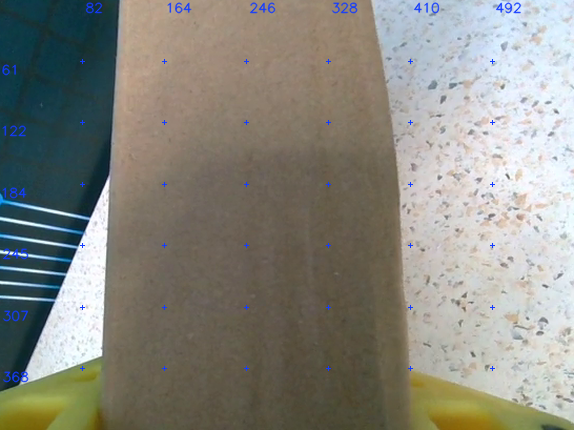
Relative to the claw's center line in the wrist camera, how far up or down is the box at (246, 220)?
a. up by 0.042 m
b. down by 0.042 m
a.
